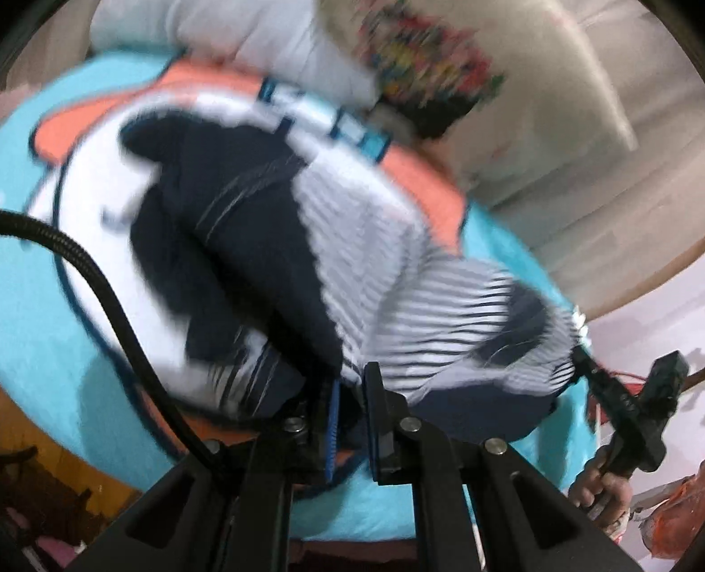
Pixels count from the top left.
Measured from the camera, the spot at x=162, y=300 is 0.114 m away.
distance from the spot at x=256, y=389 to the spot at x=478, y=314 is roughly 0.149 m
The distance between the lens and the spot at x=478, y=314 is 0.178 m.
